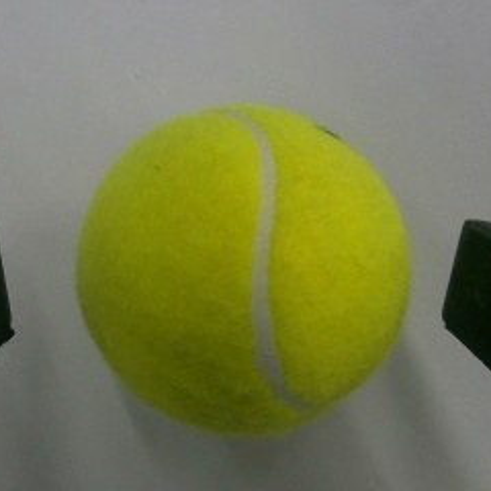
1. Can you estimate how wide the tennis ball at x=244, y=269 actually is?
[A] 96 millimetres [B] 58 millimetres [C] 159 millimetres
B
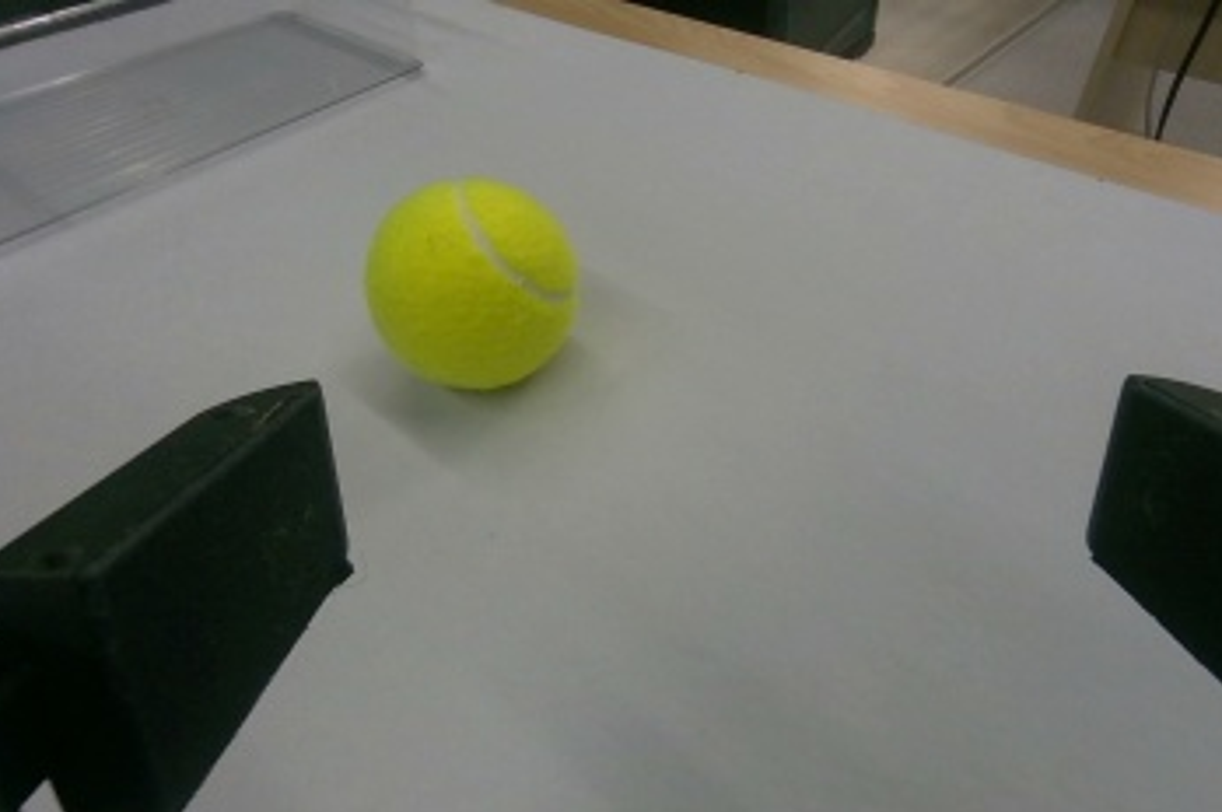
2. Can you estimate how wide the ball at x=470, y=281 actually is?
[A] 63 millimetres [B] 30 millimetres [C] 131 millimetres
A
